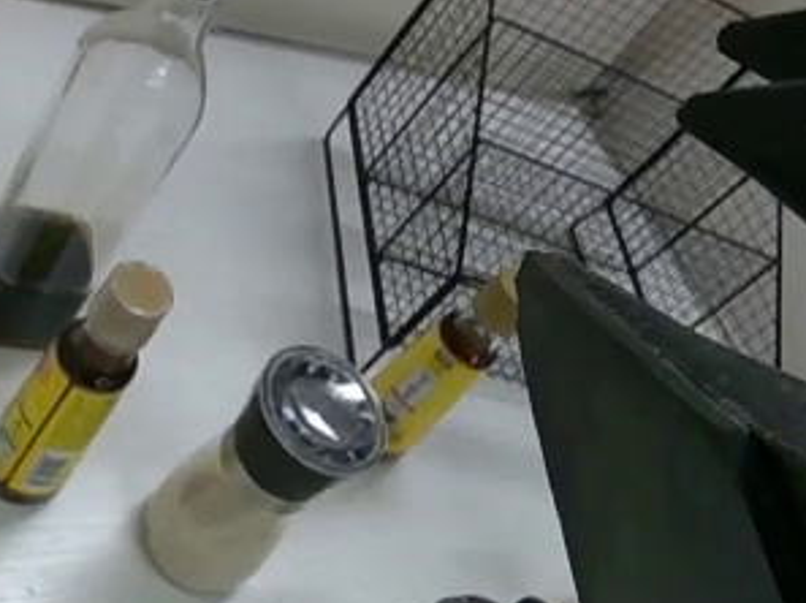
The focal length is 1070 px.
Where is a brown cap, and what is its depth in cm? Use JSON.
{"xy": [137, 297], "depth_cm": 41.7}
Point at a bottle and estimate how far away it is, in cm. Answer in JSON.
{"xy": [101, 153], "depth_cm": 45.9}
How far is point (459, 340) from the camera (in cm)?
56.0
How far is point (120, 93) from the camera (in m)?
0.441
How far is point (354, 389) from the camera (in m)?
0.470
